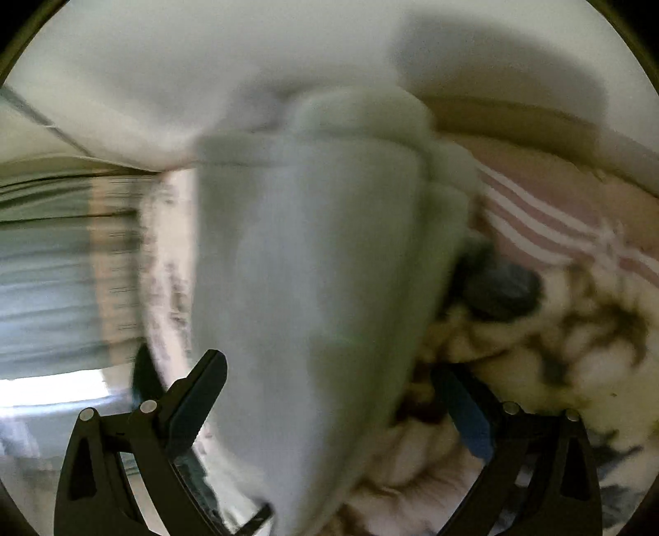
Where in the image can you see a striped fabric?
[547,214]

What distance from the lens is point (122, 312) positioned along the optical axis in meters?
1.124

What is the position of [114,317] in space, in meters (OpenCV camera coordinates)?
(-1.287, 0.276, 1.094)

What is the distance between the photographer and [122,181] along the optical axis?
935 mm

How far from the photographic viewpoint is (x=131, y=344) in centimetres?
122.0

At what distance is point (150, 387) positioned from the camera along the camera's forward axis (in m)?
0.957

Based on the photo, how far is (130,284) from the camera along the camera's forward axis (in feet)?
3.704

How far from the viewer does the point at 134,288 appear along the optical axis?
1150 millimetres

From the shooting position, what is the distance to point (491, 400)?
63 millimetres

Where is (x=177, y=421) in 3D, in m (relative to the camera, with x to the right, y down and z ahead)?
(-0.048, 0.047, 0.058)

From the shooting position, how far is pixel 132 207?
102.8 centimetres
